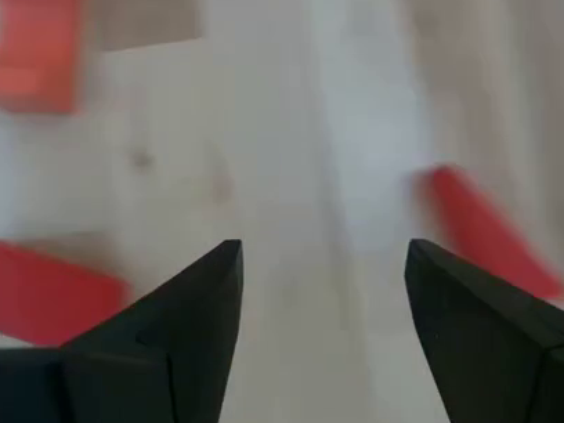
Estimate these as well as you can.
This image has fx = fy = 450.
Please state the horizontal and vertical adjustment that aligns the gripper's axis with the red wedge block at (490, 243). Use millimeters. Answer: 67 mm to the right / 25 mm down
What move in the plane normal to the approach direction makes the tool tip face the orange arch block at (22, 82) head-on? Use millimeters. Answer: 103 mm to the left / 35 mm up
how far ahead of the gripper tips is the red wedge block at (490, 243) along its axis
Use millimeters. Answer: roughly 55 mm
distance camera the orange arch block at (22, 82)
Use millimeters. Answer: roughly 156 mm
